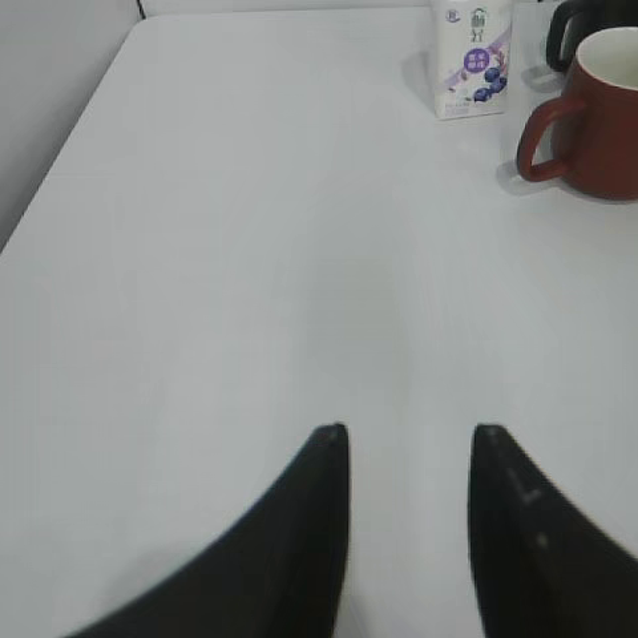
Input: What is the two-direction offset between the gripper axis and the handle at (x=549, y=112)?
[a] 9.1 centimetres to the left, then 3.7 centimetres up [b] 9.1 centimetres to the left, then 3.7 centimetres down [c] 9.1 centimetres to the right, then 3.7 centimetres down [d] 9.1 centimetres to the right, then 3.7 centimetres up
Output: d
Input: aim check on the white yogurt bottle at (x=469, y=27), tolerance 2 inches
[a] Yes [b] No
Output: b
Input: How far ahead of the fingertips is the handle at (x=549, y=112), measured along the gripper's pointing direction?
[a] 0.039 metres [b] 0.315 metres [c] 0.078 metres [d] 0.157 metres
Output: b
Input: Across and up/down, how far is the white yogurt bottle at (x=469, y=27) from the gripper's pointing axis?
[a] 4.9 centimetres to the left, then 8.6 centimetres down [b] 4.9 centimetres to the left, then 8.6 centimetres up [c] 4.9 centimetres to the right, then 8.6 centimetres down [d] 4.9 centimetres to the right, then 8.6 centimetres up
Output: d
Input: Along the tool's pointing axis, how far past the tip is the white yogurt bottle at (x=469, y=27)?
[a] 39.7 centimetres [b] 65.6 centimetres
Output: a
